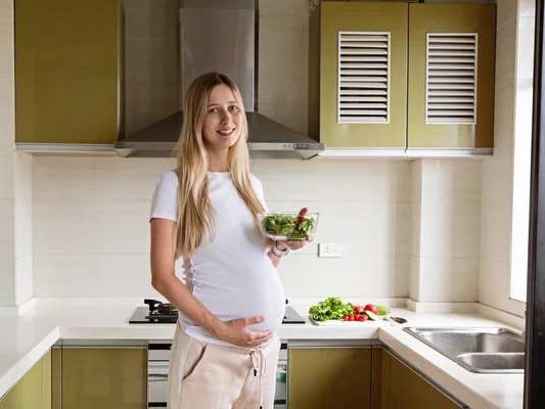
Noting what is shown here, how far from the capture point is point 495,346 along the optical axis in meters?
2.82

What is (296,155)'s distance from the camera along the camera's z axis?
3.24 metres

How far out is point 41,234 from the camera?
3.40 m

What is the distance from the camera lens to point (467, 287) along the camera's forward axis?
11.1 feet

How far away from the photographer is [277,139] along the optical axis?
3.03 m

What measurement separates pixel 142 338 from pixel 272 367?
0.99 m

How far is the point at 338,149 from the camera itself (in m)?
3.13

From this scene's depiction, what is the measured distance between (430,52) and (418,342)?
136 centimetres

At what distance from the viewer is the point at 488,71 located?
10.4 ft

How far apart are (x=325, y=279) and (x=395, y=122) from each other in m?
0.91

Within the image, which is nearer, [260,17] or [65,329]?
[65,329]

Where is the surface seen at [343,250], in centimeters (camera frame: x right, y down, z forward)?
(37, 24, 351)

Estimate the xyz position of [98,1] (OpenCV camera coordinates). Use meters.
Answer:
(-0.79, -0.92, 3.05)

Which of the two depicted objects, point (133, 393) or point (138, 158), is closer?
point (133, 393)

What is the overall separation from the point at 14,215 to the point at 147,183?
2.15 ft

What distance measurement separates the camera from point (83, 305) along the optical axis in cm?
339

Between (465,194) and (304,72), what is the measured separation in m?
1.03

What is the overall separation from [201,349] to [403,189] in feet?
6.08

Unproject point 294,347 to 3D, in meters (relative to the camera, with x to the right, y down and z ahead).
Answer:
(0.10, 0.62, 2.91)

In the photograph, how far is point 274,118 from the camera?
3.44 m

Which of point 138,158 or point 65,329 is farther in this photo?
point 138,158
